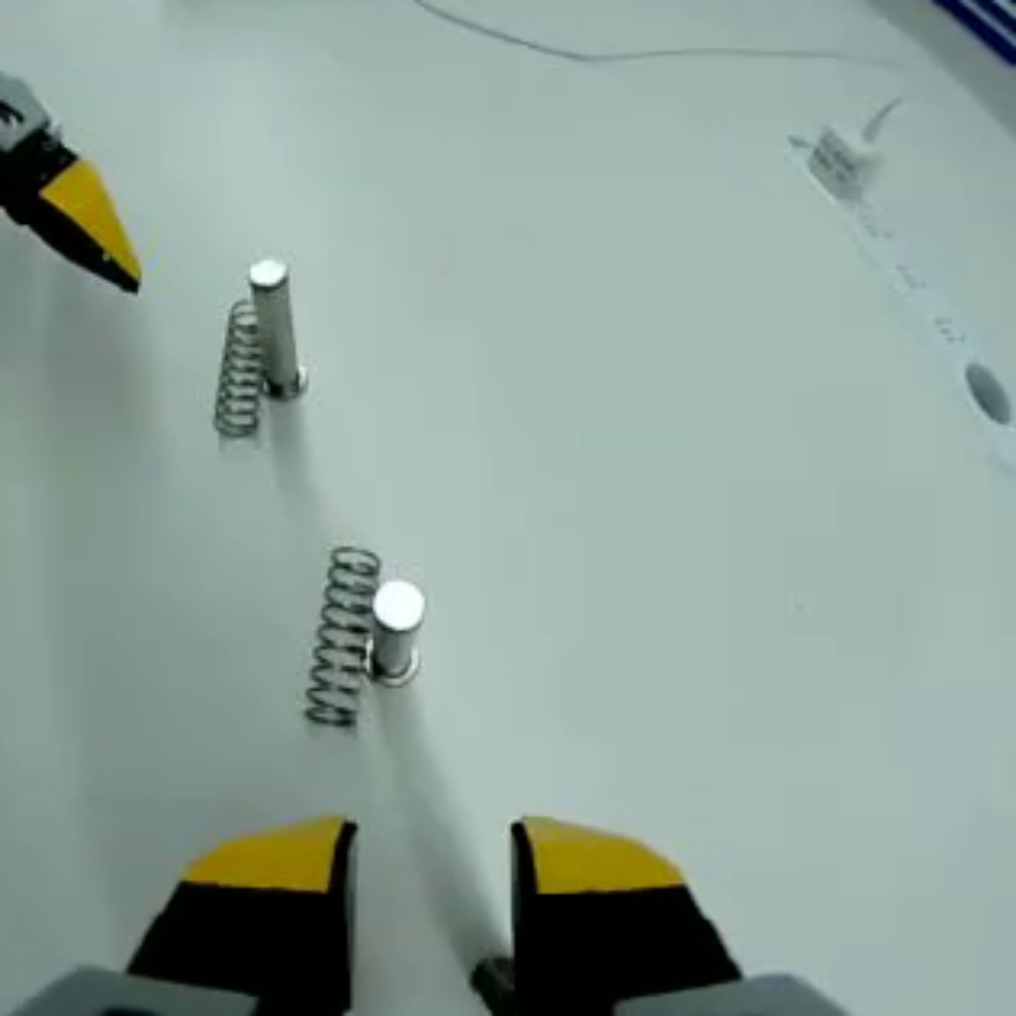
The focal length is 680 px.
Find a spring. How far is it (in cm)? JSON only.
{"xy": [355, 570], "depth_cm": 21.0}
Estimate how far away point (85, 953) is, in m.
0.149
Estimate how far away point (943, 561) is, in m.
0.237
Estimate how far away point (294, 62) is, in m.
0.342
